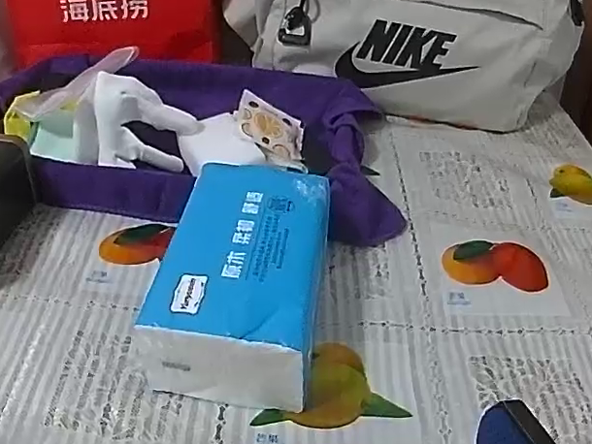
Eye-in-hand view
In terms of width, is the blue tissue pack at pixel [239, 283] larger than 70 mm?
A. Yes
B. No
A.
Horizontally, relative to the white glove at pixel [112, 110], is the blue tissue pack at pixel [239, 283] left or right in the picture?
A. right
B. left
A.
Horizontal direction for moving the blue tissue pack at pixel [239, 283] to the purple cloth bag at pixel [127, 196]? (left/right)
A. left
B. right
A.
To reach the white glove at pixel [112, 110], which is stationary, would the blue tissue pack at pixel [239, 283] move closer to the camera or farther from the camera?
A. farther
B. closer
A.
